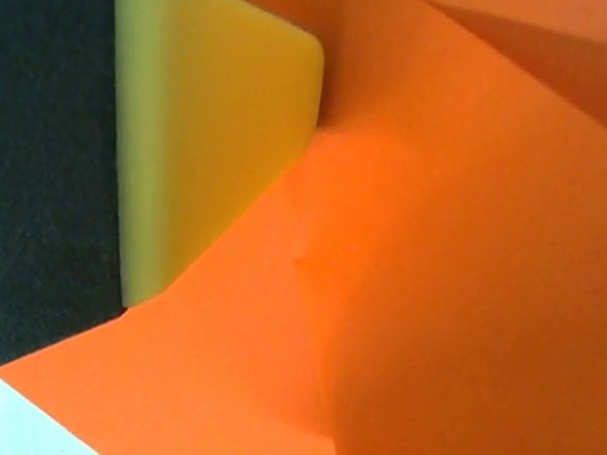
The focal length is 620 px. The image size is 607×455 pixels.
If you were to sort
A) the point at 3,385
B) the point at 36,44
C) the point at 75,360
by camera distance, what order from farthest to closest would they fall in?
the point at 3,385 → the point at 75,360 → the point at 36,44

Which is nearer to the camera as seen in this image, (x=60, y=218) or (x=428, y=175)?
(x=60, y=218)

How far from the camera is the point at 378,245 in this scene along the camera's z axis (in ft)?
0.296

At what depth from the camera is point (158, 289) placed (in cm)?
6.5

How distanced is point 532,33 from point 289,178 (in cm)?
3.8

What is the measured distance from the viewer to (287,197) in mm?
97

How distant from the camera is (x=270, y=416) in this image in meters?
0.115

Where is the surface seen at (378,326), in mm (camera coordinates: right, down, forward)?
(11, 15, 94)

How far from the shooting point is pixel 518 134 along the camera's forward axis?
0.077 m

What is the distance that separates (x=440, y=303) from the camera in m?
0.087

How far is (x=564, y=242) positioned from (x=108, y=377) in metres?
0.105

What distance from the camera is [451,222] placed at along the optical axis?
0.273 feet

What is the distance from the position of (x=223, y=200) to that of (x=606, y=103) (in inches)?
1.68

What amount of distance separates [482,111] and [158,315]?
7.5 cm

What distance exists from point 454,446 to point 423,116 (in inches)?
1.87

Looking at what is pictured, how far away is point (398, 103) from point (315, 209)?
20 millimetres

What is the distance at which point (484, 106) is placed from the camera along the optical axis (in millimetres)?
78

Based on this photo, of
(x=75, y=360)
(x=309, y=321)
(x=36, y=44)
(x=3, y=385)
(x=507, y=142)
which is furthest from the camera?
(x=3, y=385)

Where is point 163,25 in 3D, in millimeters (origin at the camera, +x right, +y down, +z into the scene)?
(-12, -17, 53)

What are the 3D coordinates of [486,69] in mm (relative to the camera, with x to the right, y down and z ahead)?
(21, -18, 77)

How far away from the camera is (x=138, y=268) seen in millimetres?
62

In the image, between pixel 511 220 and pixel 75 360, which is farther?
pixel 75 360

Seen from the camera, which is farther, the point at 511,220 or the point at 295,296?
the point at 295,296
